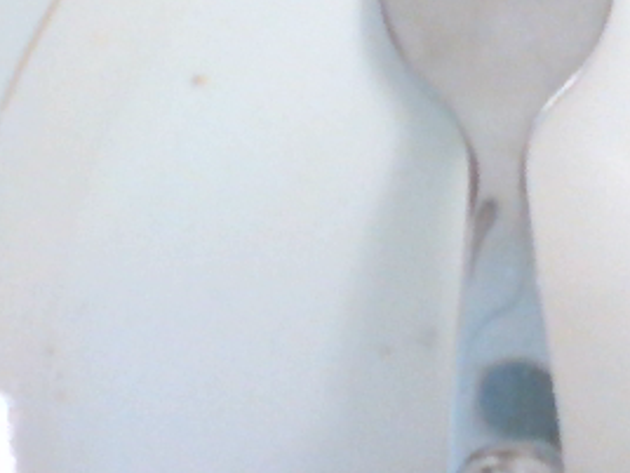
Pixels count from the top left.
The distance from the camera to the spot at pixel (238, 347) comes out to 17.3 centimeters.
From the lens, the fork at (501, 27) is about 16.5 centimeters away.
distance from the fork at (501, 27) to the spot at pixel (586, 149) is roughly 1.9 centimeters
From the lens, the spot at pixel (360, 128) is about 17.3 centimeters away.
